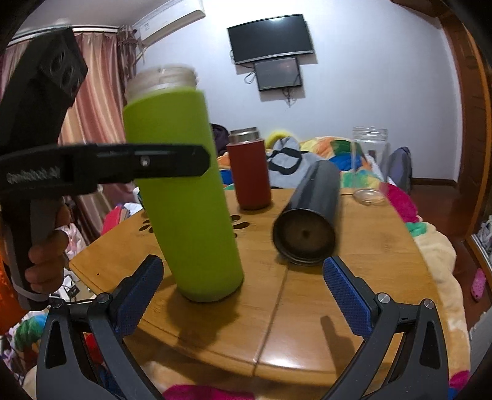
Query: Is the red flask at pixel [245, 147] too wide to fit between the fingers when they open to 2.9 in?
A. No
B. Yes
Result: A.
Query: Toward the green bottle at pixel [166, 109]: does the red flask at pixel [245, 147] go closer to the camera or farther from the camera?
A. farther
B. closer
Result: B.
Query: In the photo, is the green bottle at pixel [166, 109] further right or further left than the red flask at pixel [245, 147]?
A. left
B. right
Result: A.
